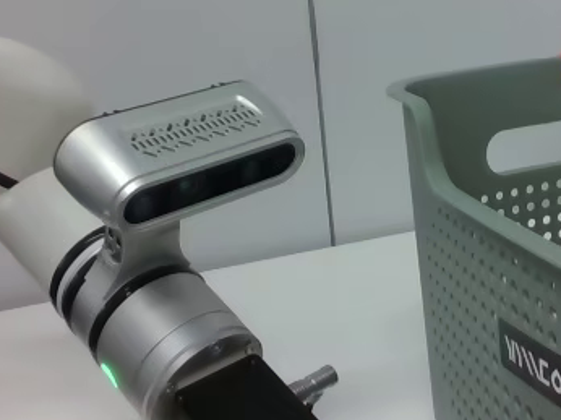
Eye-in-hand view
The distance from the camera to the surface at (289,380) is 25 inches.
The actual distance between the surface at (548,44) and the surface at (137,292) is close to 22 inches.
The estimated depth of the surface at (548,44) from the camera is 36 inches.
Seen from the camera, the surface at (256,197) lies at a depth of 34 inches.
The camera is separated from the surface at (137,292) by 19 inches.
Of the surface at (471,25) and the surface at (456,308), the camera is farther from the surface at (471,25).
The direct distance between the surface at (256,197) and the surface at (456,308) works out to 17 inches.
